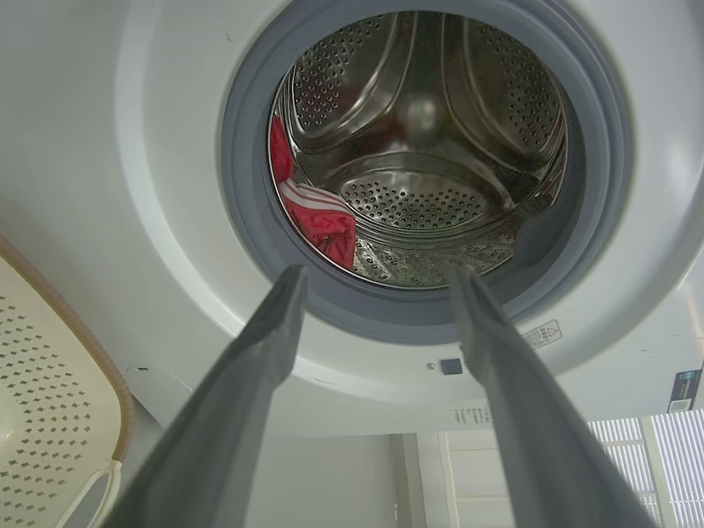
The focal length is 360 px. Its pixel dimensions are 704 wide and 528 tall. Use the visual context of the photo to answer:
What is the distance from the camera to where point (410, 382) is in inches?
16.99

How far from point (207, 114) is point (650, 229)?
1.264 feet

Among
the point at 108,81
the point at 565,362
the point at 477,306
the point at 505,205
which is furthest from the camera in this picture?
the point at 505,205

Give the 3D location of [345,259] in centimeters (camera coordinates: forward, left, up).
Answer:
(48.7, 1.0, 0.5)

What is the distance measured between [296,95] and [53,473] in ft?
2.06

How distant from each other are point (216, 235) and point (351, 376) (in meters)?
0.22

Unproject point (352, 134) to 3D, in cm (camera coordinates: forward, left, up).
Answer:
(67.7, 0.0, 24.2)

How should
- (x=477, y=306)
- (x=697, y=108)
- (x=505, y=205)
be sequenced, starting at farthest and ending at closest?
(x=505, y=205), (x=697, y=108), (x=477, y=306)

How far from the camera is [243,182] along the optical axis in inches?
13.42

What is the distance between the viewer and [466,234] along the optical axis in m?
0.74

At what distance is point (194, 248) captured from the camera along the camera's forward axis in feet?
1.28

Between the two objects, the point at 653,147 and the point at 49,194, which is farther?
the point at 49,194

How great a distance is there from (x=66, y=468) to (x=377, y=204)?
0.60 metres

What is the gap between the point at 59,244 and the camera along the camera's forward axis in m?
0.40

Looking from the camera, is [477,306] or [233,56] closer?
[477,306]

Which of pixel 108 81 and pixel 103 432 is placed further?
pixel 103 432

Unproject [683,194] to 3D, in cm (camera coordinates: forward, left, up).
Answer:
(25.7, -25.9, 5.4)

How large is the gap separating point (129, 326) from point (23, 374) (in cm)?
10.4

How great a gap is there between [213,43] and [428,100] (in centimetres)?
42.3

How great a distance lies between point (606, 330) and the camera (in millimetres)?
333

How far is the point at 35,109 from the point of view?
319 mm

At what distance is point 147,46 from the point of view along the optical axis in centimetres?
28.7

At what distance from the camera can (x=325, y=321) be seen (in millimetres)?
408
